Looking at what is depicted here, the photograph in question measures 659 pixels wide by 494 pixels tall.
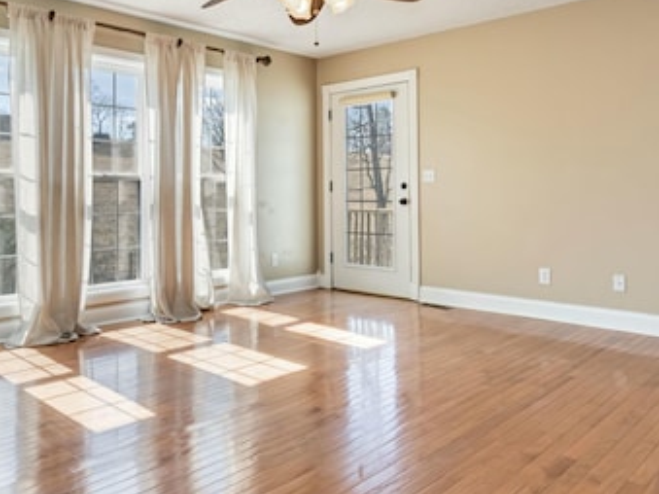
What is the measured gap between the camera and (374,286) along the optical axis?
634cm

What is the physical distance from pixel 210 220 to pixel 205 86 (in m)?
1.24

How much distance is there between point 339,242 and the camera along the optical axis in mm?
6598

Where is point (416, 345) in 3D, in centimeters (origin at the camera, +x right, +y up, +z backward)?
(58, -68, -436)

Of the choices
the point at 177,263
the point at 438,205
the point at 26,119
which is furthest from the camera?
the point at 438,205

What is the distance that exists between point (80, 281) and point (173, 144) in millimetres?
1410

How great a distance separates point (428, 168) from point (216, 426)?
3808 millimetres

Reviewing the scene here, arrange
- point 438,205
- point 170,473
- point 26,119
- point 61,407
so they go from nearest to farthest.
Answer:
point 170,473 → point 61,407 → point 26,119 → point 438,205

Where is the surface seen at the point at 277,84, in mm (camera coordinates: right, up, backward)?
(-570, 1695, -6181)

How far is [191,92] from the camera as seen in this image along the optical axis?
5038 mm

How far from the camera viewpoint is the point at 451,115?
570 centimetres

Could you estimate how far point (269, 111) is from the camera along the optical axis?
6.12 m

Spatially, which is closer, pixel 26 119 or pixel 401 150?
pixel 26 119

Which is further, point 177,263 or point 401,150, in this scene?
point 401,150

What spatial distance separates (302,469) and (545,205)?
3.66 metres

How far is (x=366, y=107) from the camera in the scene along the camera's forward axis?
6.29 m

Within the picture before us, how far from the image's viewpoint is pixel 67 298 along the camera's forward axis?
4.18 metres

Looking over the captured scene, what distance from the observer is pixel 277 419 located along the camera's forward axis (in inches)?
113

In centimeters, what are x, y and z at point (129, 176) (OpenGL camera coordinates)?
(-169, 60, -481)

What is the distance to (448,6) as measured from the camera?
4.94 metres

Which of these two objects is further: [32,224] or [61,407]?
[32,224]

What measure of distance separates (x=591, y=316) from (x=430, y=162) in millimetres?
1879

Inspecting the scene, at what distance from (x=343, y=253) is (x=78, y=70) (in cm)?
340
